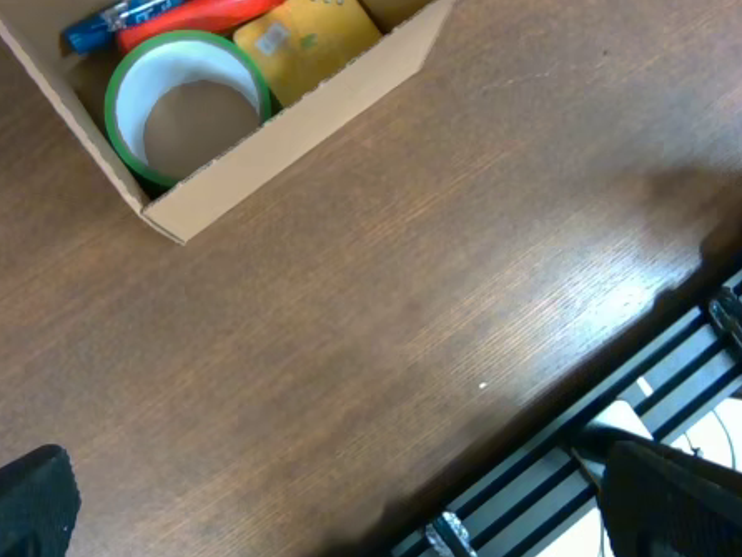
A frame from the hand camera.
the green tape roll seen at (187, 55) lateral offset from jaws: 0.092 meters to the left
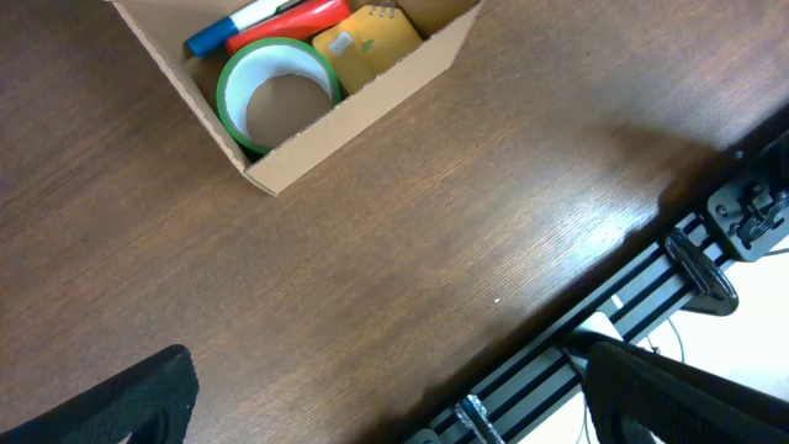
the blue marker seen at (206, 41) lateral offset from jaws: 0.146 meters to the left
